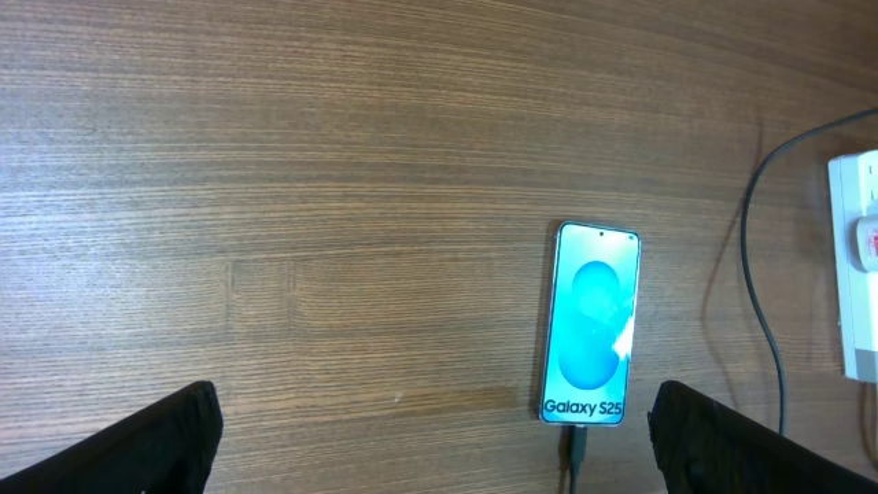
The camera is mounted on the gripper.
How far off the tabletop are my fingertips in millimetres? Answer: 203
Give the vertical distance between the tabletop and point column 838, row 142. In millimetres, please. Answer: 0
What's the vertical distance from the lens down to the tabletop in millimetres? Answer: 296
